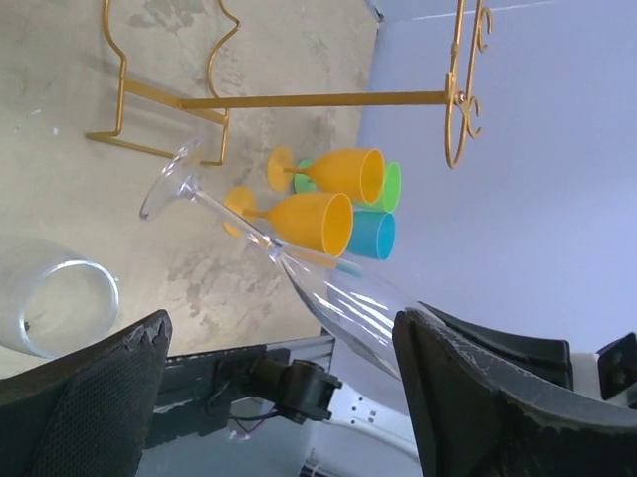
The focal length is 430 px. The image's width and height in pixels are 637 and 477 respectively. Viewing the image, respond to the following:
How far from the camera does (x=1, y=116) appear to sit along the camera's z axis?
1.145ft

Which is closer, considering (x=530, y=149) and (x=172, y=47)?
(x=172, y=47)

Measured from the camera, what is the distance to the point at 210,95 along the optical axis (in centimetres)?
54.7

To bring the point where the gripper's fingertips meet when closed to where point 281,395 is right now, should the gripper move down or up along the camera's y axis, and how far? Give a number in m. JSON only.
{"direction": "down", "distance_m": 0.205}

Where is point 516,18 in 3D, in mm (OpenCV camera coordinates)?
(404, -450, 874)

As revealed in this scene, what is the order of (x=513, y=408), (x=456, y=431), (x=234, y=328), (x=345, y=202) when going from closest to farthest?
(x=513, y=408), (x=456, y=431), (x=345, y=202), (x=234, y=328)

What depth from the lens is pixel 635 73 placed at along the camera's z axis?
76.4cm

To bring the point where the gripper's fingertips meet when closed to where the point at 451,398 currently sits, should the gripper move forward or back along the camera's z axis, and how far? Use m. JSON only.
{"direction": "back", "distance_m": 0.054}

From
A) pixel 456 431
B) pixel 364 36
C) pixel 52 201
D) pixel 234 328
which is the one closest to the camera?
pixel 456 431

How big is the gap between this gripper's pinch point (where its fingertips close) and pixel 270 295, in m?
0.594

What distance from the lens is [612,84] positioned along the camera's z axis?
77.8 centimetres

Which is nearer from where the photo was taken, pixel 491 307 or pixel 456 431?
pixel 456 431

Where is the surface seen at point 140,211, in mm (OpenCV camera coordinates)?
(-197, -30, 472)

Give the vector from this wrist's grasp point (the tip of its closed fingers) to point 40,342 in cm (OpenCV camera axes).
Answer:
(-14.3, 3.1, 8.2)

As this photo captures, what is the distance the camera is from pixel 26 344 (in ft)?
0.726

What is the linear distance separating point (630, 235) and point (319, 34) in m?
0.641

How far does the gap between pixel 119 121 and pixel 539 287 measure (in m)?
0.737

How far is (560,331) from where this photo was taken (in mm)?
760

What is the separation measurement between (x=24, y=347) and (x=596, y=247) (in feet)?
2.748

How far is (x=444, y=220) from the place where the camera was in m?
0.884

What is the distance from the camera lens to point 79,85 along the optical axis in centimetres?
40.1

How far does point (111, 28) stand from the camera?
420 millimetres

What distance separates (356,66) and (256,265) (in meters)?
0.485

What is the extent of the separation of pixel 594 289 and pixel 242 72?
27.07 inches

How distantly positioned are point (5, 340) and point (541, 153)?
2.840 ft

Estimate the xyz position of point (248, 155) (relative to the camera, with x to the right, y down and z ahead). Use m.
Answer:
(-0.103, -0.122, 0.631)

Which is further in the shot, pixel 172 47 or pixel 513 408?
pixel 172 47
